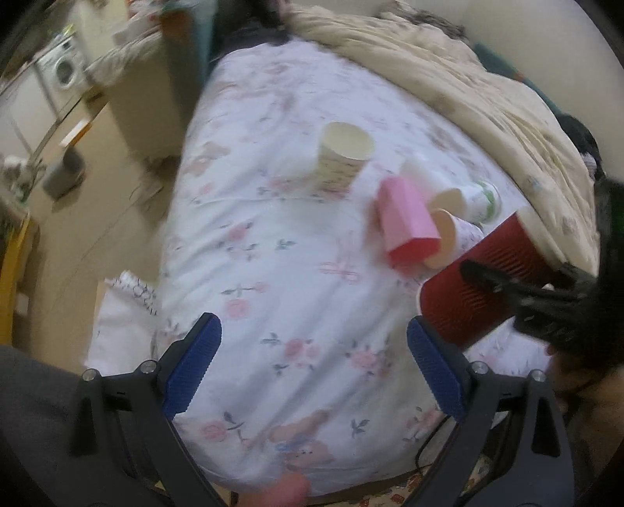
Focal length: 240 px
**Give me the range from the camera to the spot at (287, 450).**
Depth: 0.151 metres.

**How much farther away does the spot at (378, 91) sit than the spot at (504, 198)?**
Something like 0.101 metres.

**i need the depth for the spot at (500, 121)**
I'd say 0.428 metres.

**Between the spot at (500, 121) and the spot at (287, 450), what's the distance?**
Roughly 0.789 metres in a straight line.

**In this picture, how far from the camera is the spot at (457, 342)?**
The spot at (457, 342) sits about 0.176 metres away.

